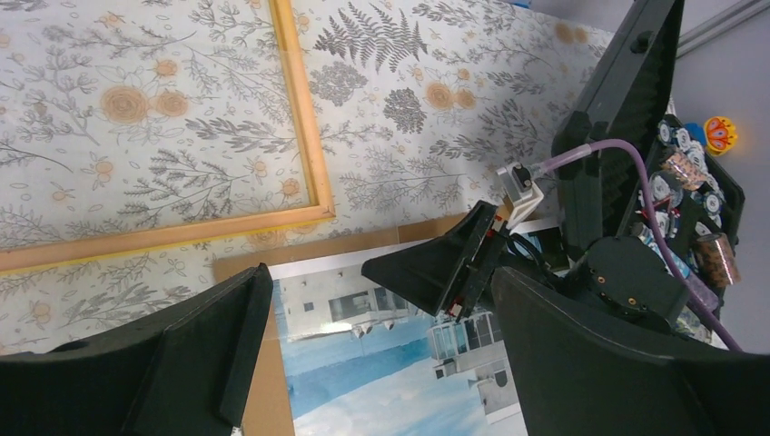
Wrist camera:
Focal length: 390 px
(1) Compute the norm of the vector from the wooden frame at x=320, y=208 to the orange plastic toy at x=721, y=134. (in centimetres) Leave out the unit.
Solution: 72.9
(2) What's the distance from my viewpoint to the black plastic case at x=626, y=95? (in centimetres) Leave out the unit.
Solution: 37.5
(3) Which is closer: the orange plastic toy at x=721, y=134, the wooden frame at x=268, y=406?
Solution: wooden frame
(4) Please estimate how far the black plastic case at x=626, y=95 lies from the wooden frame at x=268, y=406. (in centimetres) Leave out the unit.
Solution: 45.5
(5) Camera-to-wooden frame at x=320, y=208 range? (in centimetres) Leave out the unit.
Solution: 40.6
